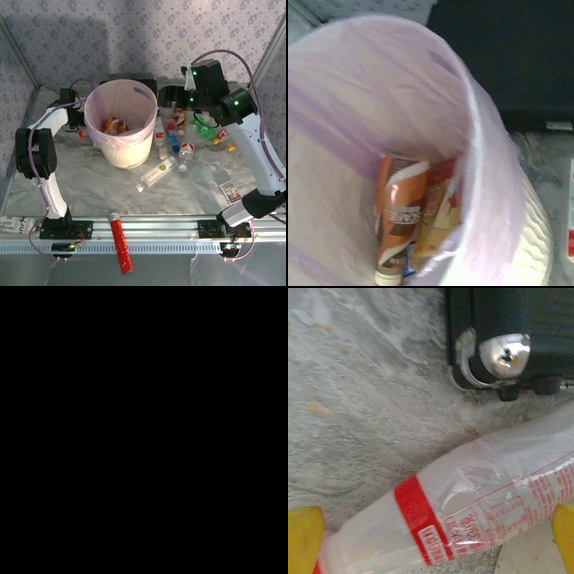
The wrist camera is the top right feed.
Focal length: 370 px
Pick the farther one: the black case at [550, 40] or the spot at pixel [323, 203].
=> The black case at [550, 40].
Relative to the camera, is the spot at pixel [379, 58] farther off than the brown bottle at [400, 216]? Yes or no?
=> No.
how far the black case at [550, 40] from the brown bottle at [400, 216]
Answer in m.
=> 0.294 metres.
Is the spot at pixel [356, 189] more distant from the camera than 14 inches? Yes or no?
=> Yes.
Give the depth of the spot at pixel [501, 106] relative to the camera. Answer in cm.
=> 47.8 centimetres.
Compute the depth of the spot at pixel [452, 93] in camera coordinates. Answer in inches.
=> 13.3 inches.
